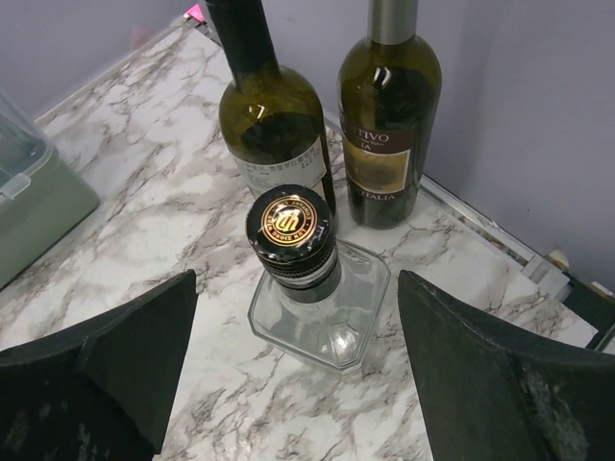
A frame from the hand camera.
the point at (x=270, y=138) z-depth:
9.6 in.
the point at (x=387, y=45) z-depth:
9.0 in.
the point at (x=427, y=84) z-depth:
9.6 in.
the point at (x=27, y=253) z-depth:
17.3 in.
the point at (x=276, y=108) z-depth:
9.3 in.
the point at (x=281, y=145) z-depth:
9.8 in.
